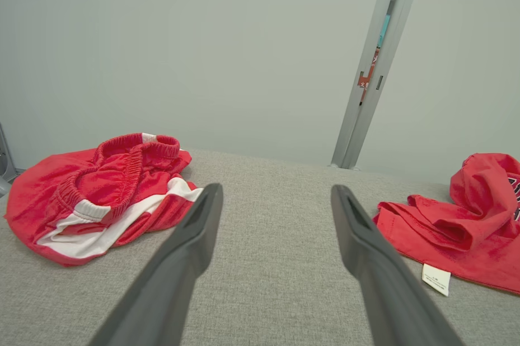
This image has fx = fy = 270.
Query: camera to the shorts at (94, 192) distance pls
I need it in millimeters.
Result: Approximately 248 millimeters.
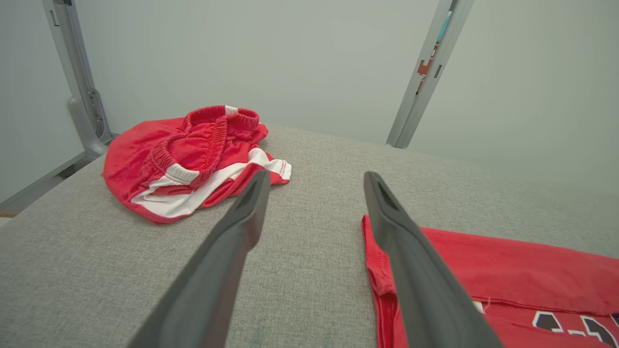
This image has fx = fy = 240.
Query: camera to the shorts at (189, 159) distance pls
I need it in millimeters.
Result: Approximately 240 millimeters.
